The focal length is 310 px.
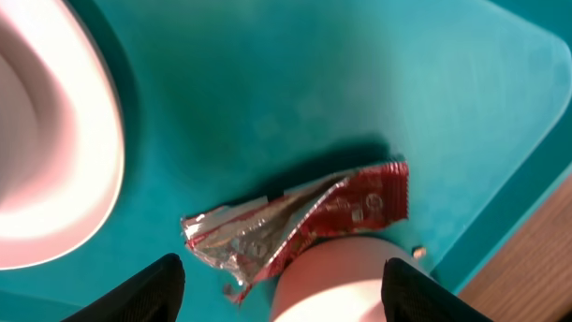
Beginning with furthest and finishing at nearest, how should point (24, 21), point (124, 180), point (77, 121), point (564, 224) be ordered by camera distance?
point (564, 224) → point (124, 180) → point (77, 121) → point (24, 21)

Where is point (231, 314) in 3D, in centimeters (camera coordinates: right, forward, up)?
(-4.2, 23.1, -11.8)

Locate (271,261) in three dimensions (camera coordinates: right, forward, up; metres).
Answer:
(-0.009, 0.184, -0.061)

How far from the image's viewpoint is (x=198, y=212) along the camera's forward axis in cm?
18.5

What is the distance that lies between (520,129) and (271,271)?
16.6cm

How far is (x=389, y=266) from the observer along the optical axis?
0.090m

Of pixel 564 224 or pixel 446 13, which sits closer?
pixel 446 13

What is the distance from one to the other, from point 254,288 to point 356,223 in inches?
4.06

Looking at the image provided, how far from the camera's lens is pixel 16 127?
0.129 meters

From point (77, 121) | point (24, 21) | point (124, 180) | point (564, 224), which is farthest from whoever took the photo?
point (564, 224)

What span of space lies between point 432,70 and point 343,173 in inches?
2.66

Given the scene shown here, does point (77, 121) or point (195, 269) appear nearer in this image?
point (77, 121)

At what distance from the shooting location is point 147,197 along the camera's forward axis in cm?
17.8

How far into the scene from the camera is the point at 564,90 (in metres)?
0.157

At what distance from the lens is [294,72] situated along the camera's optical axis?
0.484ft

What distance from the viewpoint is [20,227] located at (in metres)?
0.170

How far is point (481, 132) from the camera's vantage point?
16.6cm

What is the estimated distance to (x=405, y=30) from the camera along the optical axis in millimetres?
140

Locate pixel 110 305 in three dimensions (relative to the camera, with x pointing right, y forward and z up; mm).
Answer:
(-36, 61, -30)

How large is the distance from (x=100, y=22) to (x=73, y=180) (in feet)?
0.271

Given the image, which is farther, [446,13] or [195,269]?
[195,269]

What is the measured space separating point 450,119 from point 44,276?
27.7 centimetres
